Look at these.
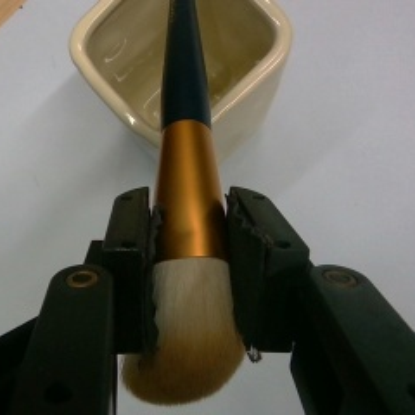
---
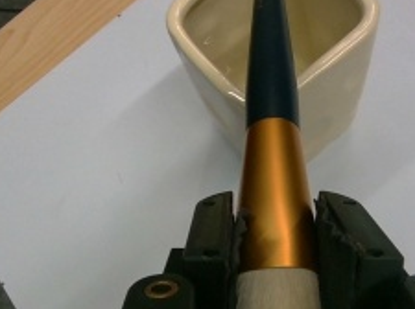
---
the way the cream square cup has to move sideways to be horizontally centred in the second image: left.
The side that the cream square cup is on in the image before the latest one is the left.
